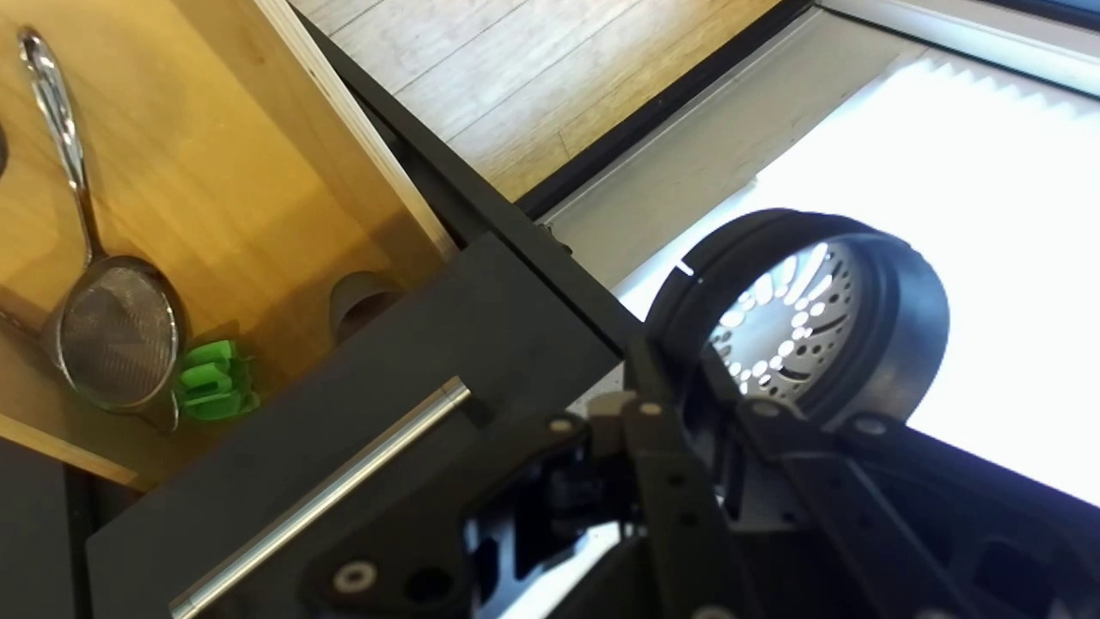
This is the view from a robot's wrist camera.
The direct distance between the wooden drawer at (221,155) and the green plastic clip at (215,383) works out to 0.167 metres.
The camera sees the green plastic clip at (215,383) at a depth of 0.466 metres.
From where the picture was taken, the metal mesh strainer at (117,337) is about 0.425 metres away.
